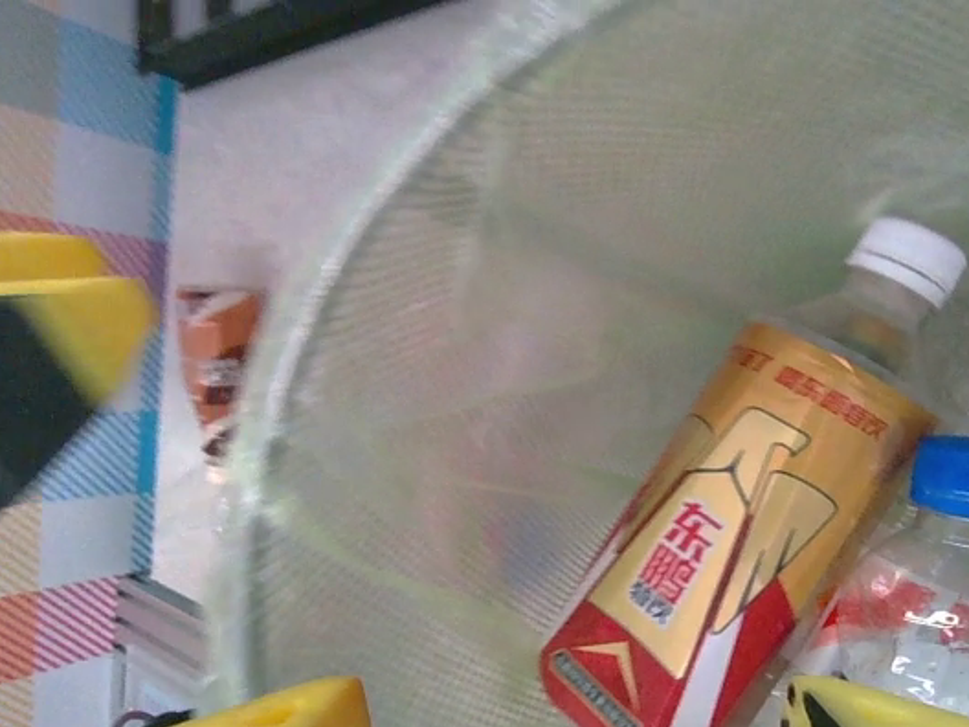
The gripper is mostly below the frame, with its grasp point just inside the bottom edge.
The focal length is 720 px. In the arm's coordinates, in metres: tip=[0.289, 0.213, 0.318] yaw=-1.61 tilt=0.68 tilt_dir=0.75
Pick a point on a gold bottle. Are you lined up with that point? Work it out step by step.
Gold bottle: at (755, 533)
Where the gripper would land, going straight down: (800, 566)
Error right in the picture ≈ -0.011 m
Error up in the picture ≈ 0.010 m
Picture right, in the arm's axes = (cos(yaw), sin(yaw)) = (cos(-1.61), sin(-1.61)) = (-0.039, -0.999)
Picture up, in the arm's axes = (-sin(yaw), cos(yaw)) = (0.999, -0.039)
Move = error right × picture right + error up × picture up = -0.011 × (-0.039, -0.999) + 0.010 × (0.999, -0.039) = (0.010, 0.011) m
New position = tip + move = (0.289, 0.213) + (0.010, 0.011) = (0.299, 0.224) m
Distance to move = √(0.010² + 0.011²) = 0.015 m
Lined up (within 0.02 m)? 0.015 < 0.02, so yes
